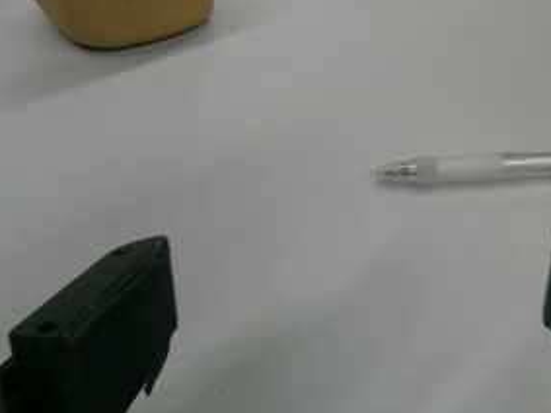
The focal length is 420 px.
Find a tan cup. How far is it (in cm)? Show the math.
Position in the image: (123, 16)
Edges: (53, 22), (203, 22)
Size in pixels = 203 - 53 = 150 px
Real size ≈ 7.0 cm
Distance = focal length · real size / size in pixels = 420 · 7.0 / 150 = 19.6 cm
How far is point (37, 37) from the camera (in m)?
0.210
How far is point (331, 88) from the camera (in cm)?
21.2
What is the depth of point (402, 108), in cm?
21.0
